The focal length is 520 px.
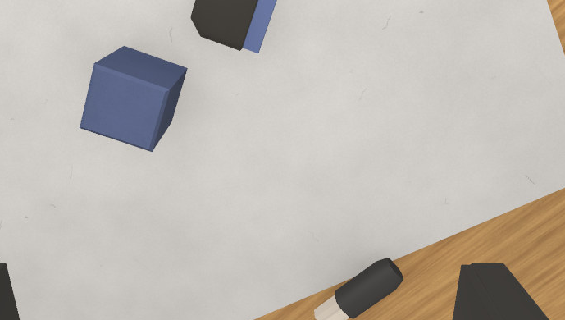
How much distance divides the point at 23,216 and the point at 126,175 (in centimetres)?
5.9

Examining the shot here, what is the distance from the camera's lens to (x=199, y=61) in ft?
0.749

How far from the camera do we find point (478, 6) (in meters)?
0.220

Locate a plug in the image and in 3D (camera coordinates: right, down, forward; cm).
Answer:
(233, 10), at (-2.0, -6.0, 21.0)

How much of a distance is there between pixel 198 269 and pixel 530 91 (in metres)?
0.179

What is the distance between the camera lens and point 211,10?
8.25 inches

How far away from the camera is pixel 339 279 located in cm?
27.0

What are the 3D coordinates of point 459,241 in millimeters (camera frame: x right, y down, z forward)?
(89, 41, 264)

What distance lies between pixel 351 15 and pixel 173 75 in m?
0.079

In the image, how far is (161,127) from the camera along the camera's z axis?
8.15 inches

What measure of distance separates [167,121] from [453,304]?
177 millimetres

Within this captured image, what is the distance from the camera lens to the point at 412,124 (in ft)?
0.783

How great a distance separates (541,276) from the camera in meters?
0.271

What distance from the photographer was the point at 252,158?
24.5cm

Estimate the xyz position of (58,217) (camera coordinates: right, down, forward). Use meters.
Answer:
(-0.111, 0.028, 0.257)

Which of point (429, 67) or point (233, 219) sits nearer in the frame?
point (429, 67)

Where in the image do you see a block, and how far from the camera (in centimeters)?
[132, 98], 19.2 centimeters
